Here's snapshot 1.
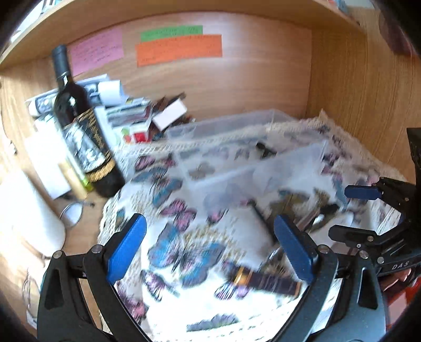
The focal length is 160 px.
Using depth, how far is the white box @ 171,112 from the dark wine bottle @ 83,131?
0.187 m

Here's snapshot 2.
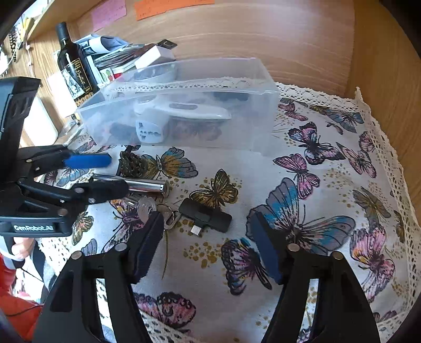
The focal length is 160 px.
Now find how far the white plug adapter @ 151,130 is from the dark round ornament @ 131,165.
0.046 m

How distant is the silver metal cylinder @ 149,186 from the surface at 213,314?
0.122 m

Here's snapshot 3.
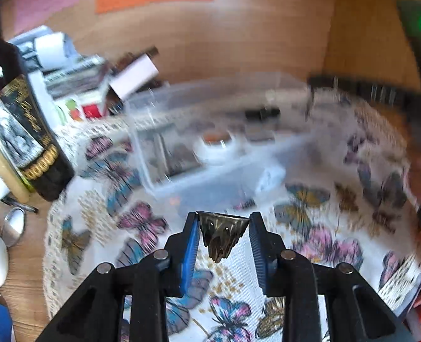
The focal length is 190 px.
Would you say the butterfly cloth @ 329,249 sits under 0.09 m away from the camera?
no

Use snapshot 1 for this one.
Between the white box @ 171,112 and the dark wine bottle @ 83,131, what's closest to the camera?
the dark wine bottle

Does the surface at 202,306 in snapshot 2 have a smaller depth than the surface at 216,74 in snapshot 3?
yes

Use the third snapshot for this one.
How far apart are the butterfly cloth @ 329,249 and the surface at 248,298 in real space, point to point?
0.094 m

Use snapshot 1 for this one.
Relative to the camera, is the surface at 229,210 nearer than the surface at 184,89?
yes

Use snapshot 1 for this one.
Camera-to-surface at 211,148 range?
0.357 m

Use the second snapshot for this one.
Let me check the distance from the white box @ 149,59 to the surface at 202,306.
0.416 m

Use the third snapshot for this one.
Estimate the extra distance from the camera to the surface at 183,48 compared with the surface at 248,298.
0.174 m

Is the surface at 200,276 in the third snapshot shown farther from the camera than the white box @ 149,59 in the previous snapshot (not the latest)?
no

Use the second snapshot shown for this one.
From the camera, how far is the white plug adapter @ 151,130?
0.178 m

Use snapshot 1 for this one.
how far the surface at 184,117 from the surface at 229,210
0.241 m

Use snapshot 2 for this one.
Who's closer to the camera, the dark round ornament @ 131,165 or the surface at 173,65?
the dark round ornament @ 131,165

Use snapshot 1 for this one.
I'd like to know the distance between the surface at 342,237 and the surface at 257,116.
0.298 m

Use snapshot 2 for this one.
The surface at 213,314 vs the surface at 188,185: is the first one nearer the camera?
yes

